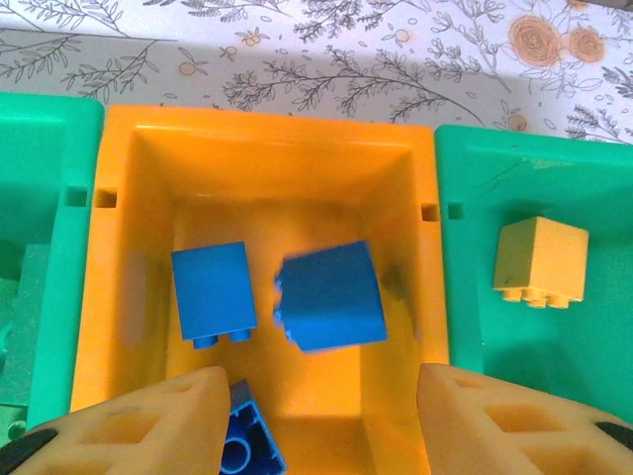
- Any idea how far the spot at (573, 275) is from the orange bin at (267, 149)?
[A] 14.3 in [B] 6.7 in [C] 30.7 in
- [B]
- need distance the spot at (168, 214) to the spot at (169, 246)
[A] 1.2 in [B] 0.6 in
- [B]
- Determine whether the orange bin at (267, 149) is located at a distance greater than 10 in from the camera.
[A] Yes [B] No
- [B]
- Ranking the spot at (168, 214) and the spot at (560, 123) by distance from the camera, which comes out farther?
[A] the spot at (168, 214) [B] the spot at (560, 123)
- [B]
